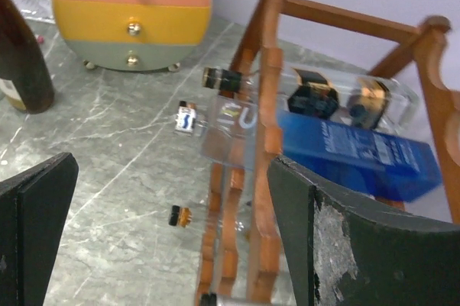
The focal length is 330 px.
How far should I advance the hand so its fingertips are level with the blue bottle @ 352,156? Round it.
About 13 cm.
For alignment with the blue bottle @ 352,156, would you move the gripper left or right?
Right.
